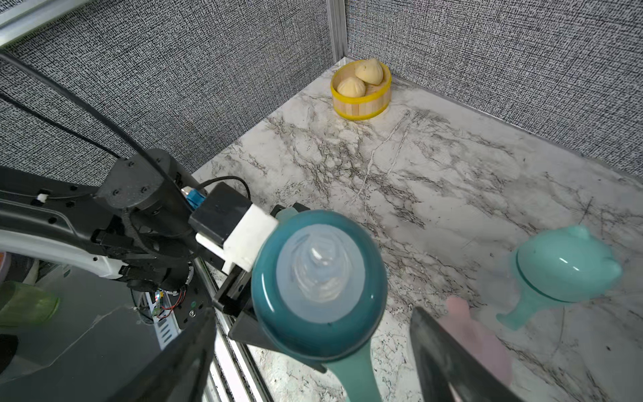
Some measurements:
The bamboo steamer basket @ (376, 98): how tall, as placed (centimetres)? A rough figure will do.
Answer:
Its top is 7 centimeters up.
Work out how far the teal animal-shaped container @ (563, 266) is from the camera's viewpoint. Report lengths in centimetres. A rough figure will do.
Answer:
Roughly 23 centimeters.
